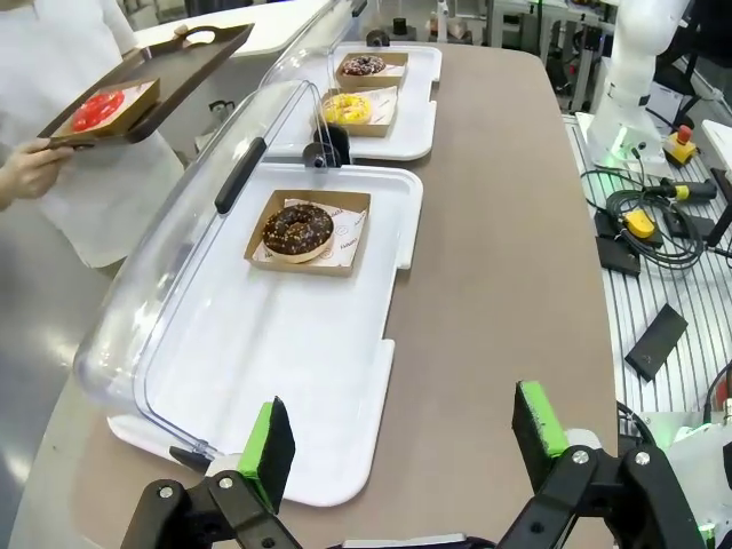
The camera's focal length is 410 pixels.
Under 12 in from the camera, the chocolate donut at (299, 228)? No
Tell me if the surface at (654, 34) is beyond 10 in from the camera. Yes
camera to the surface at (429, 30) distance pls It's roughly 127.2 in from the lens.
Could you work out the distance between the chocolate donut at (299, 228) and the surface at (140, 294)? About 10.3 in apart.
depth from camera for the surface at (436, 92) 33.4 in.
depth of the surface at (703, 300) Maybe 25.5 in.
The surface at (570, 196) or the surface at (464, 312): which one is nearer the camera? The surface at (464, 312), by the look of it.
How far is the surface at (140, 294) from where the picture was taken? About 13.0 in.
